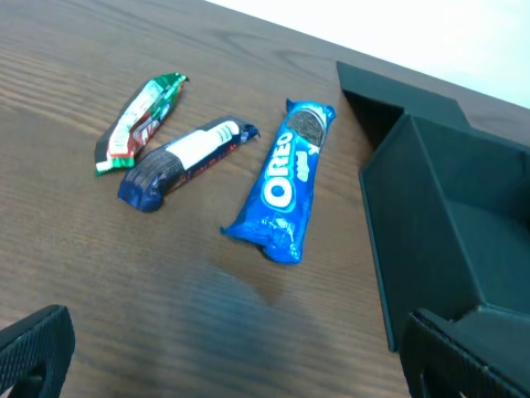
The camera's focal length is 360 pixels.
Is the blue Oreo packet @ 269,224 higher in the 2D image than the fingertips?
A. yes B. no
A
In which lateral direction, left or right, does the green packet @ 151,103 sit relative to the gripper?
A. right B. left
B
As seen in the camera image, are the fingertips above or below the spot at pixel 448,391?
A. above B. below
A
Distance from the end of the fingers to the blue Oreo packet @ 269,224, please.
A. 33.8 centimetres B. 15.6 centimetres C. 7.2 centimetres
B
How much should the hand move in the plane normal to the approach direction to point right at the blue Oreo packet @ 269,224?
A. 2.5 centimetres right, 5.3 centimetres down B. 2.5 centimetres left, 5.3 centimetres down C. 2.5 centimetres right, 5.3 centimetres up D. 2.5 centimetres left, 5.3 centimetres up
A
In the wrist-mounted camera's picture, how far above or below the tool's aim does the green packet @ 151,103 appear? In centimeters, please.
1.1 centimetres up.
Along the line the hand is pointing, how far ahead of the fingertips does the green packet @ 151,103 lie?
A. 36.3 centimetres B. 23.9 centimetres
B
